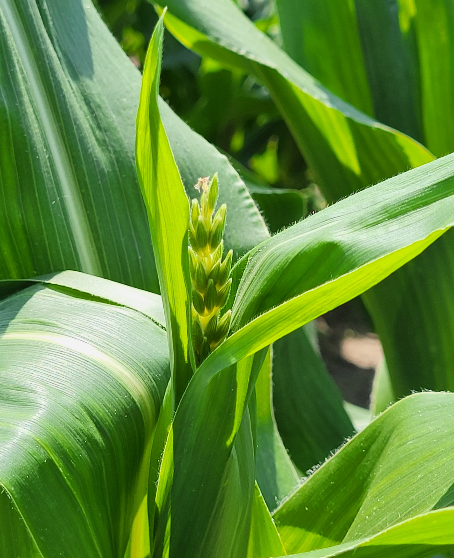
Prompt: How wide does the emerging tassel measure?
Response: 2.4 cm

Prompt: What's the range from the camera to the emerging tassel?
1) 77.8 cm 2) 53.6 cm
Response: 2

